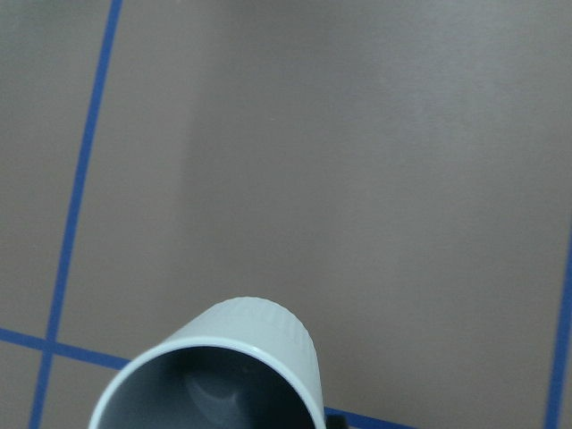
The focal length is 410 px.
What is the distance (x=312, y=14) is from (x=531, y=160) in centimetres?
20.7

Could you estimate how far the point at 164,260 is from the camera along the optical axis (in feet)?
1.116

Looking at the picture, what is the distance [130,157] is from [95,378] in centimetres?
18.6

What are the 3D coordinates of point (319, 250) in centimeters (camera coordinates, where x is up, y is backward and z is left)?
(-3.0, -32.6, -2.6)

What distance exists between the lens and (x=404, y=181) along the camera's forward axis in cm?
32.1

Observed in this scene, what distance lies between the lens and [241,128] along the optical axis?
0.340 metres

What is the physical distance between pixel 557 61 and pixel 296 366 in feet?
1.030

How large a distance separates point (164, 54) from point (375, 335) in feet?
0.951

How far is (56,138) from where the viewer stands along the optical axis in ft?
1.179

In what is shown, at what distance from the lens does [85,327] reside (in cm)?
34.4

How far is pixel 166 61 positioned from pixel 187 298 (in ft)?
0.660

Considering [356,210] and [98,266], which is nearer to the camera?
[356,210]

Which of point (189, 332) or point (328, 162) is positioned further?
point (328, 162)

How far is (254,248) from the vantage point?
1.089ft

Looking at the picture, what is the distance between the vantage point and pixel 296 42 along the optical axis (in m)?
0.339

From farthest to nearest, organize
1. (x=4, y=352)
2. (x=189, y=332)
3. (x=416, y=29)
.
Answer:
(x=4, y=352)
(x=416, y=29)
(x=189, y=332)

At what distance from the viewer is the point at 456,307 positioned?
311 mm

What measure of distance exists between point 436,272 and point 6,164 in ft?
1.229

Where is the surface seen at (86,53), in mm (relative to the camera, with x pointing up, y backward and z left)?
(140, -361, 176)

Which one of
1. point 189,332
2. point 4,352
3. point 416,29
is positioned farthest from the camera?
point 4,352

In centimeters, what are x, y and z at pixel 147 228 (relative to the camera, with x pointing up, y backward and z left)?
(-1.3, -34.4, 11.6)

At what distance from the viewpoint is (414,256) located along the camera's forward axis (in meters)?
0.317

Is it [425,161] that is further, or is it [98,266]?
[98,266]
